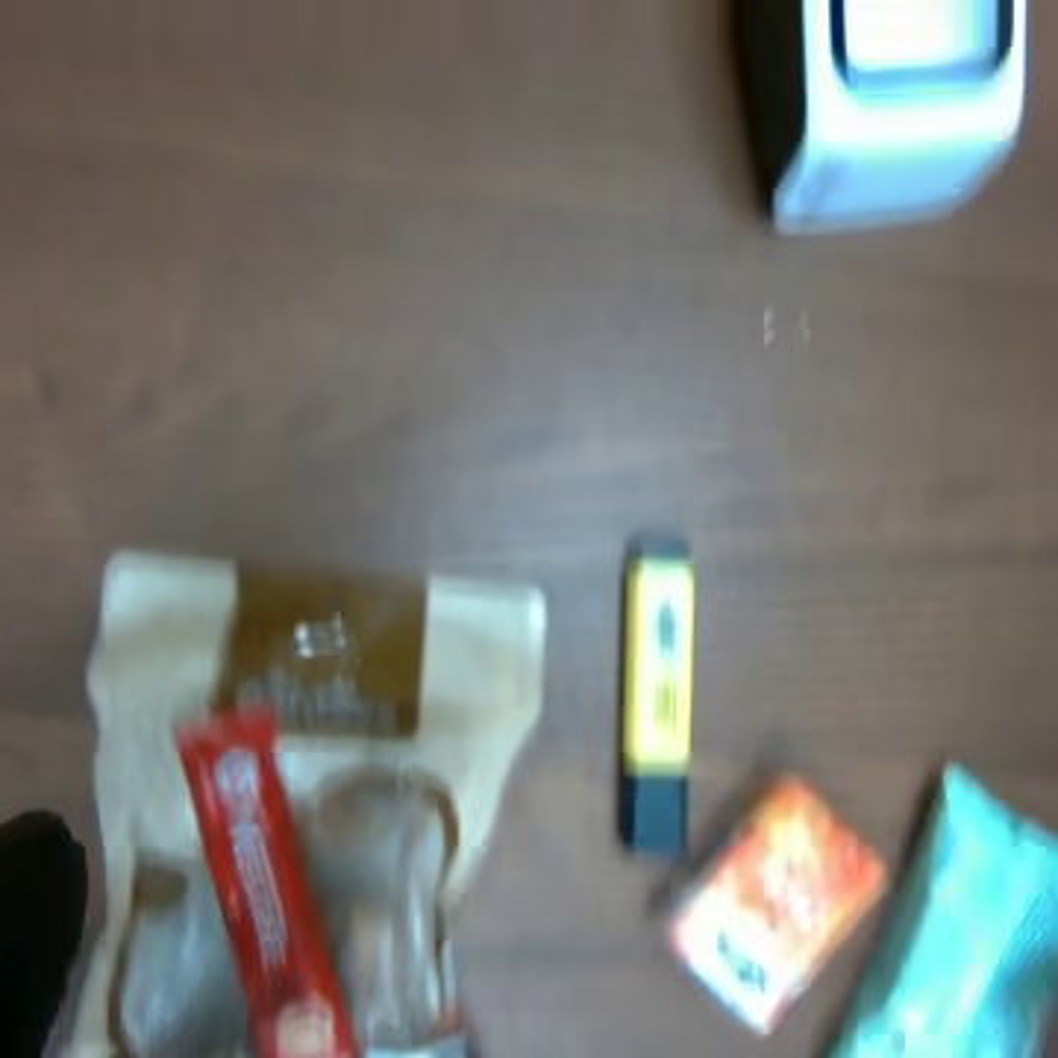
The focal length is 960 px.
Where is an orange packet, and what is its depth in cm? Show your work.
Position in the image: (783, 894)
Edges: (708, 985), (840, 823)
Size in the image = sqrt((840 - 708)**2 + (985 - 823)**2) = 209 px
Physical size ~ 7.6 cm
Depth = focal length * physical size / size in the image = 960 * 7.6 / 209 = 34.9 cm
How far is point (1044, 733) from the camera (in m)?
0.403
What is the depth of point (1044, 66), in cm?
43.1
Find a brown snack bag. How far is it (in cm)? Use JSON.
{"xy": [395, 662], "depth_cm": 34.2}
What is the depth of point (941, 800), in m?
0.375
